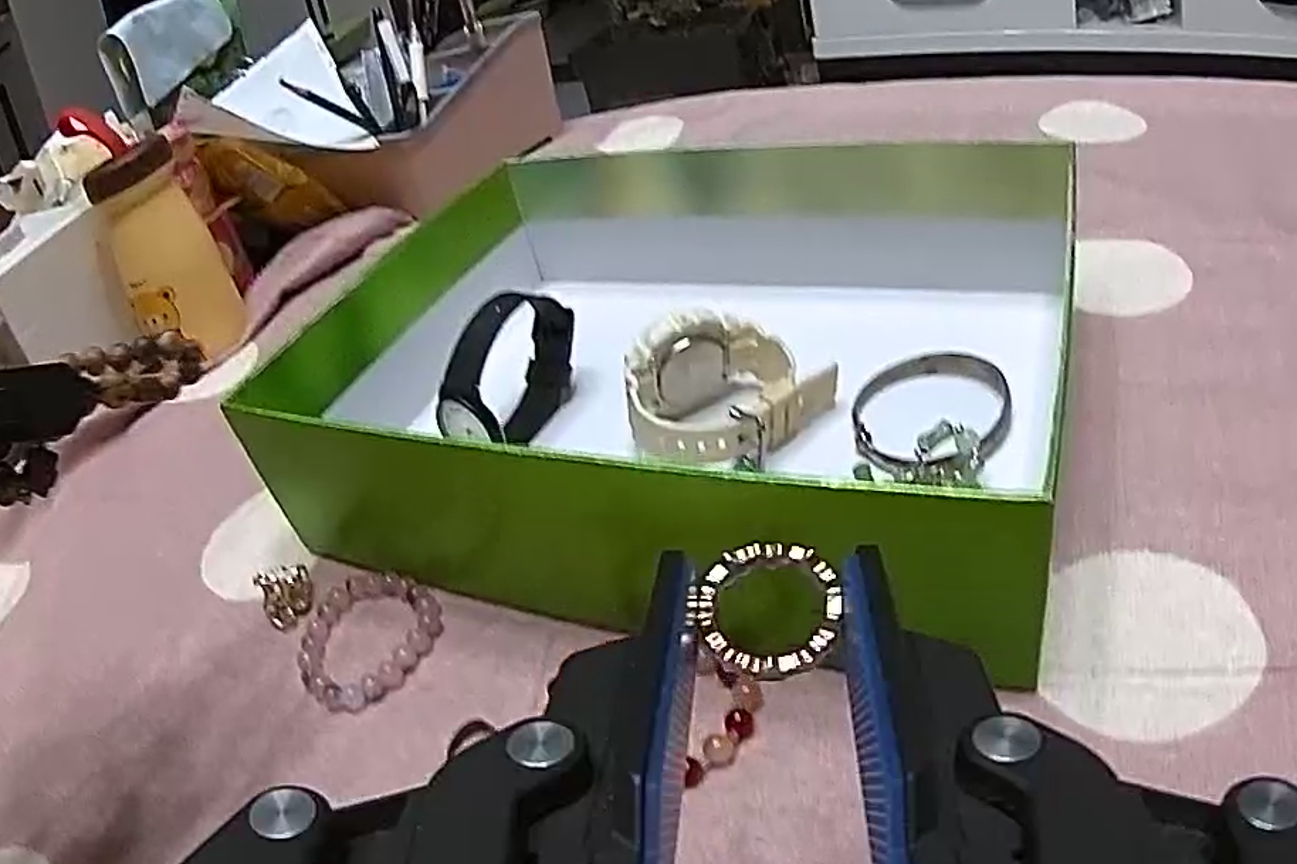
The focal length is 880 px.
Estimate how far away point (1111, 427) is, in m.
0.295
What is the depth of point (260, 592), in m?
0.288
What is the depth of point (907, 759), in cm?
7.5
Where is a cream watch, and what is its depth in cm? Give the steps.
Pixel: (688, 363)
Edge pixels: (626, 382), (835, 398)
Size in the image = √((835 - 626)² + (398 - 382)²) = 210 px
True size ≈ 7.7 cm
Depth = focal length × true size / size in the image = 880 × 7.7 / 210 = 32.3 cm
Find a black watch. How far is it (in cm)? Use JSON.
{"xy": [460, 414], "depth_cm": 31.3}
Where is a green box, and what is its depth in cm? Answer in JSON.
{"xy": [539, 531], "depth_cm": 23.4}
